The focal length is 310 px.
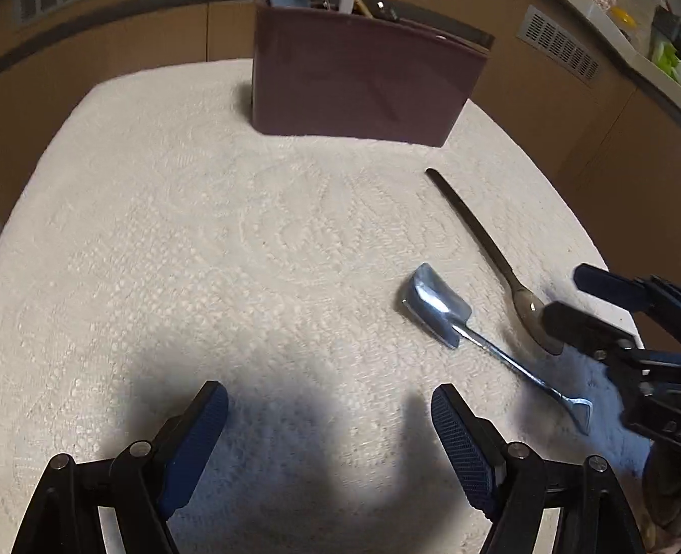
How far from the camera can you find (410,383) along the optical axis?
0.13 metres

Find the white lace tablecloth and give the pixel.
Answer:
(176, 262)

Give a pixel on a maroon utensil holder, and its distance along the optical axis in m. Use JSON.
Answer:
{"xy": [357, 90], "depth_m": 0.206}

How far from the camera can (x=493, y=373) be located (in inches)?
5.71

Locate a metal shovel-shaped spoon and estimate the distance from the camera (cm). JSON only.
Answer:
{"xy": [438, 305], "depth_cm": 14.8}

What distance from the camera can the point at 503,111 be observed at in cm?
50.1

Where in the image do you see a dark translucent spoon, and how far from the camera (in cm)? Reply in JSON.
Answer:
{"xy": [489, 252], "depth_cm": 19.3}

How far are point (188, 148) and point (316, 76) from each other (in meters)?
0.11

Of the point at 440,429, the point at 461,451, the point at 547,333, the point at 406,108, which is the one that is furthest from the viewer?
the point at 406,108

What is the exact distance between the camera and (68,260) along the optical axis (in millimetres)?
128

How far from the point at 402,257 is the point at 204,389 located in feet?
0.41

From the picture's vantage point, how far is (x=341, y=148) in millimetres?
230

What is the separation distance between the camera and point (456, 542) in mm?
91

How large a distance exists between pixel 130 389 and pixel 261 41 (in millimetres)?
218

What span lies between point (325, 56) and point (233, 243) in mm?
145

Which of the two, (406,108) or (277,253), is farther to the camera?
(406,108)

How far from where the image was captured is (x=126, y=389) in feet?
0.34

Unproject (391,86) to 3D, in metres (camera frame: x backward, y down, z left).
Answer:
(-0.206, -0.148, -0.041)

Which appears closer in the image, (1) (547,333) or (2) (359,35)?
(1) (547,333)

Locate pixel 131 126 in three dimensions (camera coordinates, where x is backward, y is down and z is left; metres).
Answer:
(-0.207, -0.139, 0.183)

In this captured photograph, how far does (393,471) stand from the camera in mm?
108
